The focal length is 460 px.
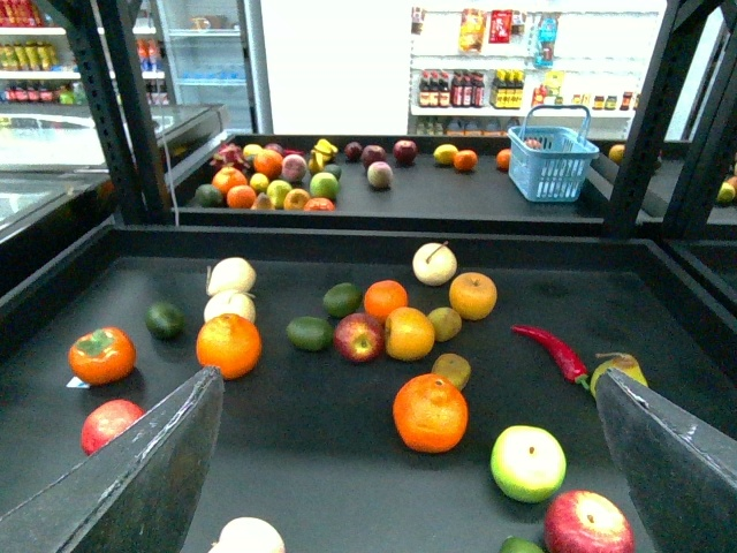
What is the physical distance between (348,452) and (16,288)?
651 mm

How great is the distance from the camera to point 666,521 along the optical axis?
0.267 feet

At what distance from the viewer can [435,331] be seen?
0.79 meters

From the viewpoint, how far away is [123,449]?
7.5cm

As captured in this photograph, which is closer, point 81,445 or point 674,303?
point 81,445

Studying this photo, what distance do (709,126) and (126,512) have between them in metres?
1.16

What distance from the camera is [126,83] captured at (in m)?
0.89

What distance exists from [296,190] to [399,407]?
0.86m

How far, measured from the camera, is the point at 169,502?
0.262ft

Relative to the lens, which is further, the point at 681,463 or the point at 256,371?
the point at 256,371

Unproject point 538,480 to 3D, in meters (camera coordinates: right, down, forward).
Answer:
(0.192, 0.225, 0.515)

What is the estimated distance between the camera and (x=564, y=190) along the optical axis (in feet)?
4.70

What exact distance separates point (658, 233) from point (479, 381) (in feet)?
2.24

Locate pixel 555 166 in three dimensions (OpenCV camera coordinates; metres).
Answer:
(0.569, -0.352, 1.389)

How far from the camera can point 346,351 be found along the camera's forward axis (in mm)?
725

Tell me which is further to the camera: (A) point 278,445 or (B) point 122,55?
(B) point 122,55

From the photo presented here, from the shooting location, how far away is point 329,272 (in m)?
1.01
